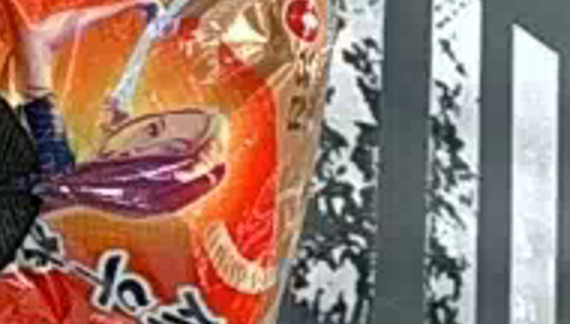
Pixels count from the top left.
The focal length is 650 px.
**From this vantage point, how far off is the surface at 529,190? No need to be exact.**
3.1 meters

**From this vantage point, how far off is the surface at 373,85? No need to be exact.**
2.2 meters

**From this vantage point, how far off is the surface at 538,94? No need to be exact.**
3.2 meters

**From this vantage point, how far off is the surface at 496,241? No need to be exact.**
2.8 meters

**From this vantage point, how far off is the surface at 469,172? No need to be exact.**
2.7 meters

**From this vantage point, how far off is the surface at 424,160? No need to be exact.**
2.4 meters

